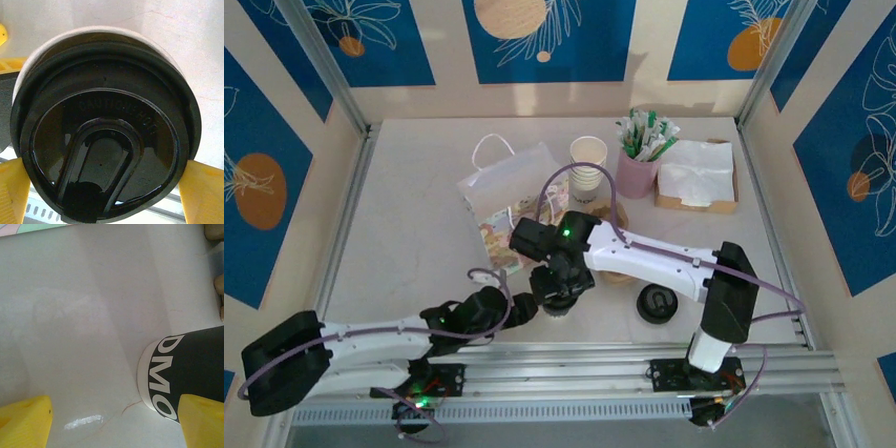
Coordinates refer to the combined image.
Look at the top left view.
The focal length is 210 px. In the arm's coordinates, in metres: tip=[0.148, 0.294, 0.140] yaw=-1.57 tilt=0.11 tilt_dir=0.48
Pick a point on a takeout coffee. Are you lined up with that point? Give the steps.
Takeout coffee: pixel (106, 127)
Where the gripper would land: (105, 170)
Offset right in the image ≈ 0.000 m
Offset up in the image ≈ 0.025 m
Image right, in the arm's axes = (cos(yaw), sin(yaw)) = (cos(-1.57), sin(-1.57)) = (0.001, -1.000)
Image up, in the arm's axes = (-sin(yaw), cos(yaw)) = (1.000, 0.001)
Move = offset right × image right + offset up × image up = 0.000 × (0.001, -1.000) + 0.025 × (1.000, 0.001) = (0.025, 0.000) m
Goal = tip + move = (0.148, 0.294) + (0.025, 0.000) = (0.173, 0.294) m
Distance to move = √(0.025² + 0.000²) = 0.025 m
Lined up (within 0.02 m)? 0.025 ≥ 0.02, so no
